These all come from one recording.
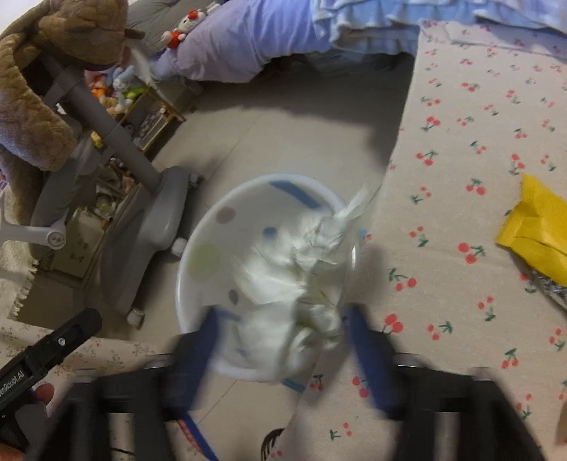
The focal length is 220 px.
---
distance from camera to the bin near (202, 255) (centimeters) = 29.3
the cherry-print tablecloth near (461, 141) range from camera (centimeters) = 16.0
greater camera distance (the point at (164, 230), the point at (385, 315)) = point at (164, 230)
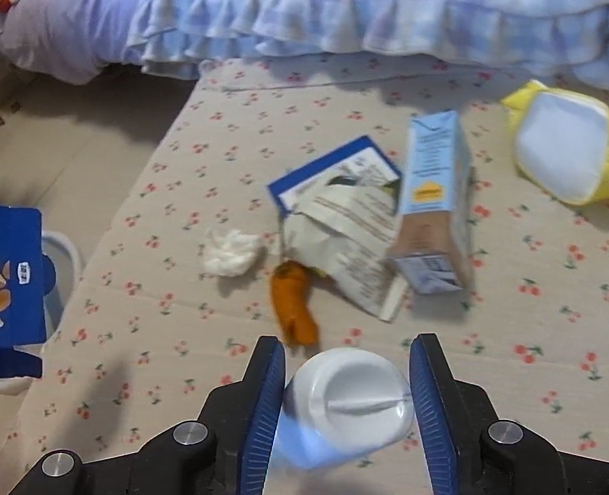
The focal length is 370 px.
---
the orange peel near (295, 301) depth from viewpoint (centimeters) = 27.9
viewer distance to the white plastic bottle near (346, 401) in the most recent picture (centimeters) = 10.8
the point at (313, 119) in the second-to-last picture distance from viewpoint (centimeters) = 80.5
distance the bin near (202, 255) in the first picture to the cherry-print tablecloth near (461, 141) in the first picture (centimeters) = 29.9
